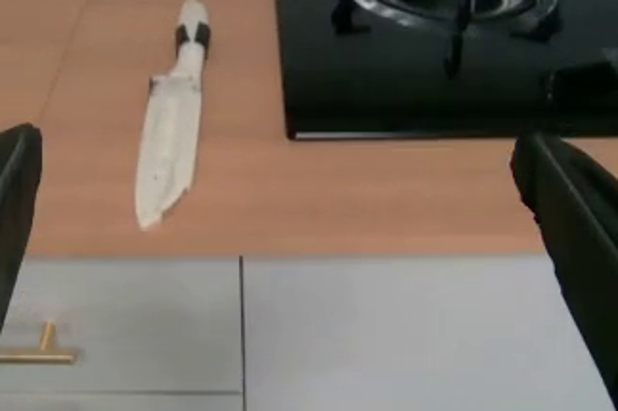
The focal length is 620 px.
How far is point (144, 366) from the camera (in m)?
0.582
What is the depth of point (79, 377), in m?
0.599
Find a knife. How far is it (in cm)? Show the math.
Position in the image: (173, 106)
Edge pixels: (146, 111), (199, 117)
Size in the image = sqrt((199 - 146)^2 + (117 - 111)^2) = 53 px
True size: about 4.3 cm
Distance = focal length * true size / size in the image = 620 * 4.3 / 53 = 50.3 cm
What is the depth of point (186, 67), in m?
0.524
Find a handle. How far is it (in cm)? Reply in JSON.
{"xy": [50, 354], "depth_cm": 51.2}
